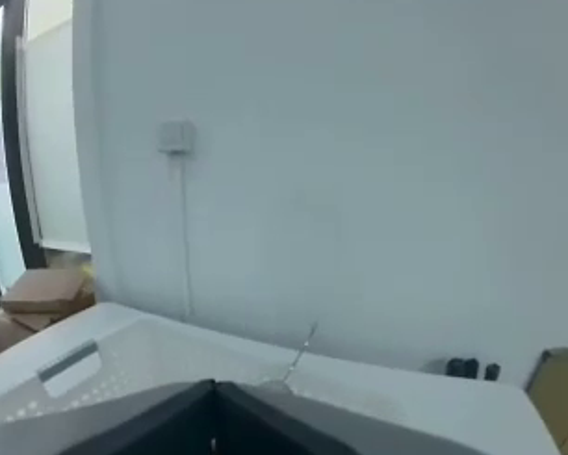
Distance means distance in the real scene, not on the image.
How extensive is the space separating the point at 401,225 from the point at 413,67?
35.0 cm

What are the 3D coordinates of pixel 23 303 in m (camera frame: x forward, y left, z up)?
(0.642, 0.834, -0.247)

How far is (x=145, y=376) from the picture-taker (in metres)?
0.343

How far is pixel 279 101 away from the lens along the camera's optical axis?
0.634 meters

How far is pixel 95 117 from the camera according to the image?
70.4cm

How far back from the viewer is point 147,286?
0.819m

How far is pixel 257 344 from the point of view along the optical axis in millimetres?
666

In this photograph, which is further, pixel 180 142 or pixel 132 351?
pixel 180 142

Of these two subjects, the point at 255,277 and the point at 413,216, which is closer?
the point at 413,216

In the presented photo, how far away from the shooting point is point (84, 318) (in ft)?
2.207

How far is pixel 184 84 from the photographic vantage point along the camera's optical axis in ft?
2.157

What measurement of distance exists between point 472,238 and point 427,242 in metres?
0.110

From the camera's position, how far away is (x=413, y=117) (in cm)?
59.8

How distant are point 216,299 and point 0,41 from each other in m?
1.963

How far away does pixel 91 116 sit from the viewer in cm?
69.7

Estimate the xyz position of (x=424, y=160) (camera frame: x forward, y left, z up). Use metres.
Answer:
(0.613, -0.314, 0.148)

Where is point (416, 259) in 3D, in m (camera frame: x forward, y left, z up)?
(0.661, -0.317, -0.072)

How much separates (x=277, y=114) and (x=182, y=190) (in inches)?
12.54

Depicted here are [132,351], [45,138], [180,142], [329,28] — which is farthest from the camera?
[45,138]

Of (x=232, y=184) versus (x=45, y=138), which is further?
(x=45, y=138)

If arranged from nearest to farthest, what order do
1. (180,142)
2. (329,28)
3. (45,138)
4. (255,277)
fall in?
(329,28) < (180,142) < (255,277) < (45,138)

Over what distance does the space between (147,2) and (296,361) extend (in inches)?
40.49

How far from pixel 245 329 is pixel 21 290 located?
0.793 metres
